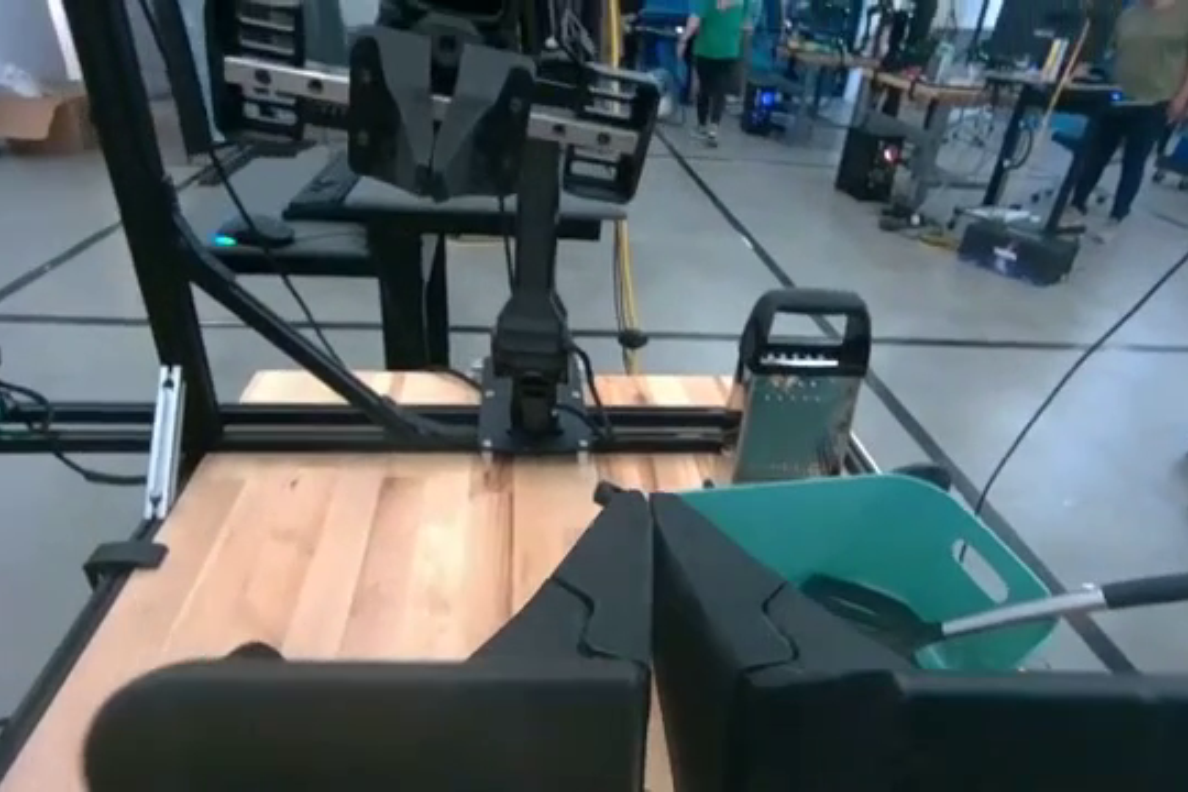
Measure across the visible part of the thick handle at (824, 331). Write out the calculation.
True size ≈ 11.4 cm
Opposite edges: (743, 333), (869, 331)
Size in pixels = √((869 − 743)² + (333 − 331)²) = 126 px
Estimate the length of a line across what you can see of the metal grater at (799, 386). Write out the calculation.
True size ≈ 11.1 cm
Opposite edges: (739, 384), (855, 389)
Size in pixels = √((855 − 739)² + (389 − 384)²) = 116 px
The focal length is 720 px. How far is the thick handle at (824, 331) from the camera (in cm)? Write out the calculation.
Depth = focal length × true size ÷ size in pixels = 720 × 11.4 ÷ 126 = 65.1 cm
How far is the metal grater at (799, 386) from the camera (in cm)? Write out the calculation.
Depth = focal length × true size ÷ size in pixels = 720 × 11.1 ÷ 116 = 68.9 cm
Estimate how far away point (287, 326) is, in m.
0.726
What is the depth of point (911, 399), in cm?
280.1
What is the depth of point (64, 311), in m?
2.968
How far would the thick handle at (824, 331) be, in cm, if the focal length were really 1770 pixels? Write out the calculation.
Depth = focal length × true size ÷ size in pixels = 1770 × 11.4 ÷ 126 = 160.1 cm
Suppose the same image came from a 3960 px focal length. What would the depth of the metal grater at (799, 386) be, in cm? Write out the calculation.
Depth = focal length × true size ÷ size in pixels = 3960 × 11.1 ÷ 116 = 378.9 cm
